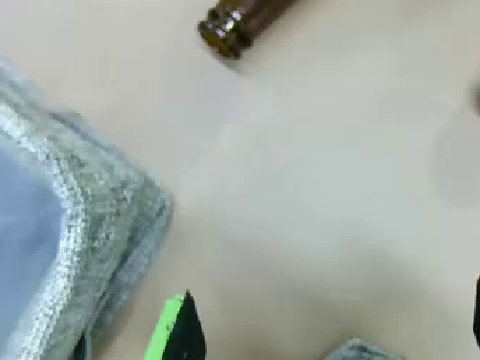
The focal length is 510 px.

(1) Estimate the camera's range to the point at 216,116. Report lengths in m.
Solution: 0.255
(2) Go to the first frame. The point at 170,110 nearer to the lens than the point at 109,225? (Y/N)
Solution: N
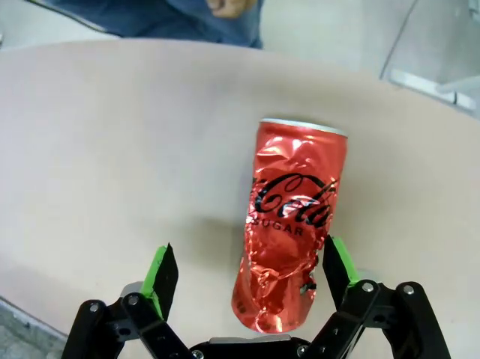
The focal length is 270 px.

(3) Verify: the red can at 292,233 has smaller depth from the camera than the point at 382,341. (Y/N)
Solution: Y
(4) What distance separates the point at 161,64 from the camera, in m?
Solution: 0.173
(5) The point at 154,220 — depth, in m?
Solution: 0.192
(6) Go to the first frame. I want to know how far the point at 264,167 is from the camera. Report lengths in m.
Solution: 0.252
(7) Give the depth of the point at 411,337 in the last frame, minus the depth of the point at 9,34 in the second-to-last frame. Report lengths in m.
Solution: -0.191
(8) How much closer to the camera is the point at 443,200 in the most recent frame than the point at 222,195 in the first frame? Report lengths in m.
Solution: 0.086
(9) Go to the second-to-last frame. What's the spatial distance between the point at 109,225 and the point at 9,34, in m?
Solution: 0.163
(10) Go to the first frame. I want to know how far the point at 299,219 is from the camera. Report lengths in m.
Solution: 0.249
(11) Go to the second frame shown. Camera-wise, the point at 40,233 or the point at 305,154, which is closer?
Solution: point at 305,154
